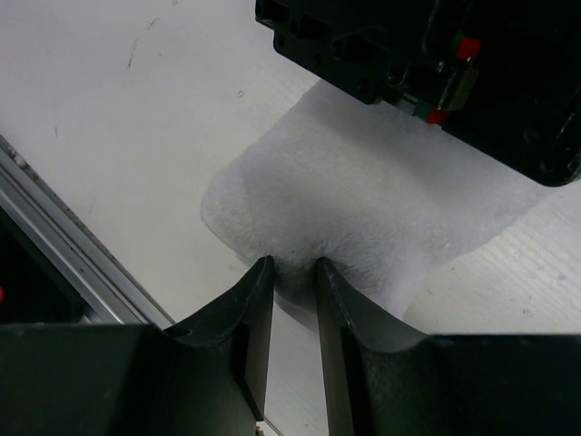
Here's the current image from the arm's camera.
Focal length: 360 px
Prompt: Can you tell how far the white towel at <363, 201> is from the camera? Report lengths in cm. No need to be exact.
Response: 16

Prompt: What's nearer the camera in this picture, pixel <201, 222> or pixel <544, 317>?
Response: pixel <544, 317>

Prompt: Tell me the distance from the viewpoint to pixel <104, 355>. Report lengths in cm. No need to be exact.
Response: 3

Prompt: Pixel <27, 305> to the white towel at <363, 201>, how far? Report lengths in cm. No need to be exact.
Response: 26

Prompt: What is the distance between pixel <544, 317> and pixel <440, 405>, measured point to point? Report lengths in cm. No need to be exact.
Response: 19

